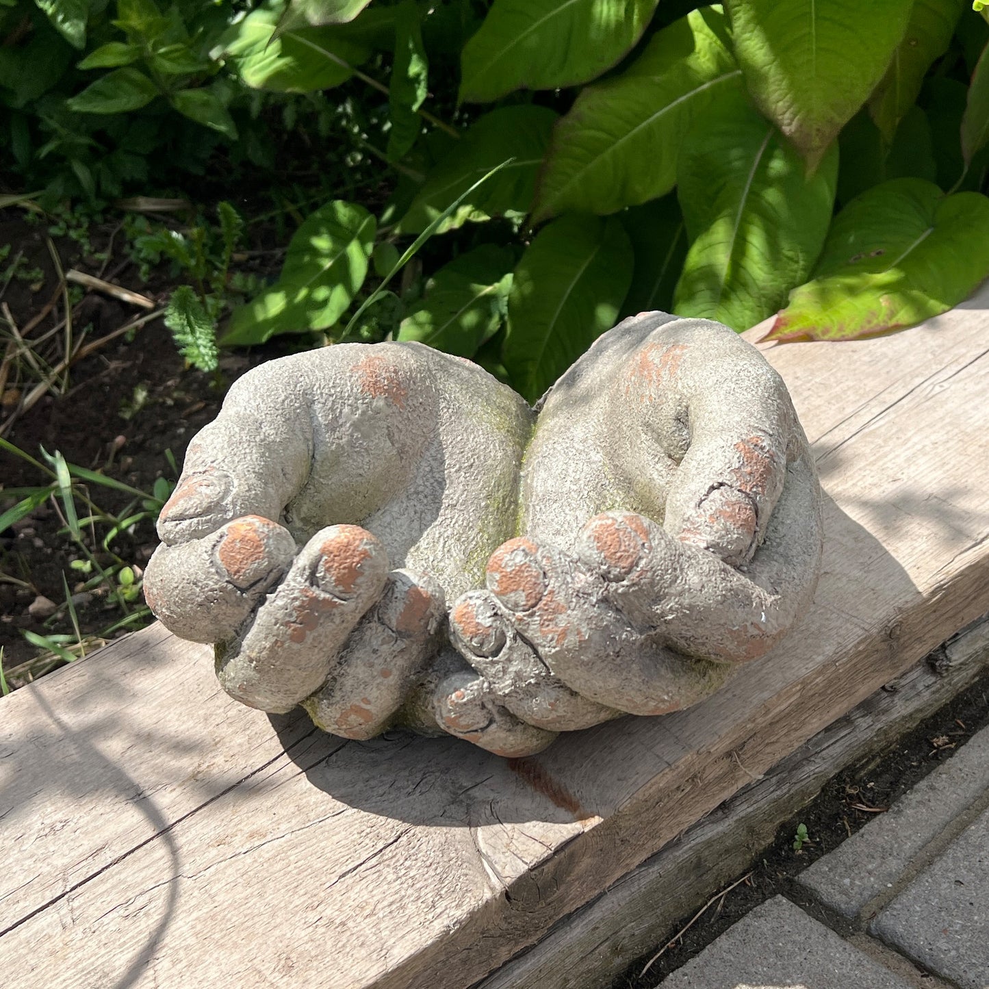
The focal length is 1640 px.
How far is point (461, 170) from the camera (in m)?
0.85
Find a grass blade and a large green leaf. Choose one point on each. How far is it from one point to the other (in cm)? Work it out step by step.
Grass blade: at (415, 247), depth: about 67.3 cm
Large green leaf: at (747, 217), depth: about 76.2 cm
Difference in the image plane: about 15.2 cm
Depth difference = 76.2 - 67.3 = 8.9 cm
Total distance = sqrt(difference in the image plane^2 + depth difference^2) = sqrt(15.2^2 + 8.9^2) = 17.6 cm
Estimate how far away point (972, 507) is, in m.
0.64
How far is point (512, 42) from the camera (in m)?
0.77
